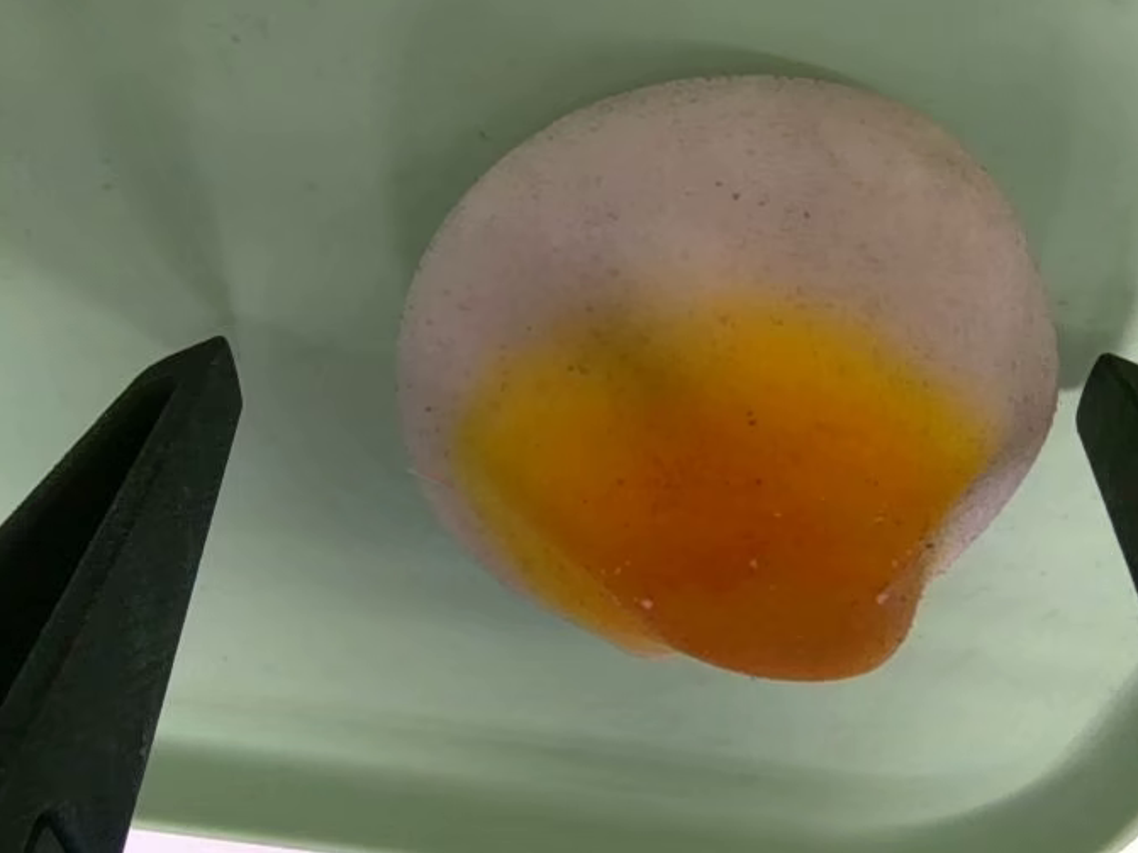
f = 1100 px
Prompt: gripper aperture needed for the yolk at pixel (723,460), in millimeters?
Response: 43 mm

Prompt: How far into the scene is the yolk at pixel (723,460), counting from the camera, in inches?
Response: 3.7 in

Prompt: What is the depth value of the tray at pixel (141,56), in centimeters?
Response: 10.7 cm

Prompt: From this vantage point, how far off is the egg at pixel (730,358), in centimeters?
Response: 9.2 cm

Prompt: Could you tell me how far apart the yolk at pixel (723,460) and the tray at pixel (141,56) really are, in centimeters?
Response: 6.8 cm

